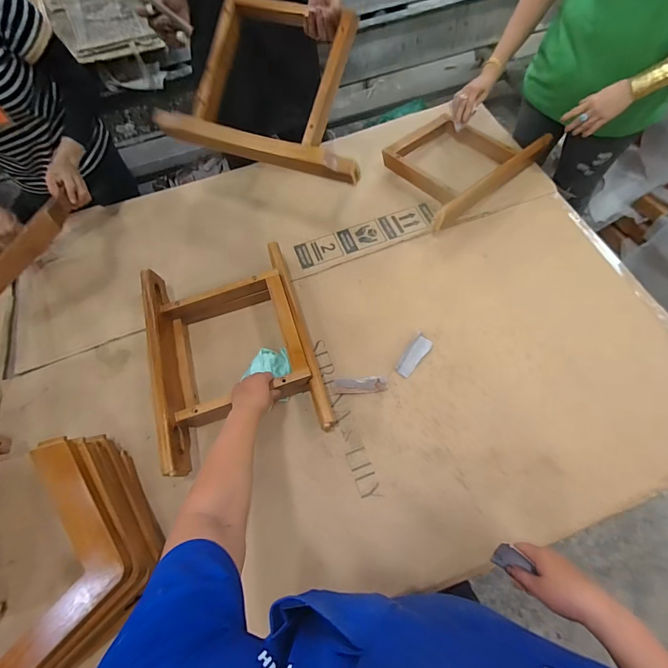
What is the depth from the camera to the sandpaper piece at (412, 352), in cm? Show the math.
Edges: (427, 338), (398, 374)
Physical size across the view ≈ 11.0 cm
Size in pixels = √((427 − 398)² + (374 − 338)²) = 46 px
Focal length ≈ 350 px
Distance = focal length × physical size ÷ size in pixels = 350 × 11.0 ÷ 46 = 83.7 cm
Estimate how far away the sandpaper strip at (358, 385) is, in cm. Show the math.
Edges: (331, 387), (387, 384)
Physical size across the view ≈ 12.9 cm
Size in pixels = √((387 − 331)² + (387 − 384)²) = 56 px
Distance = focal length × physical size ÷ size in pixels = 350 × 12.9 ÷ 56 = 80.6 cm
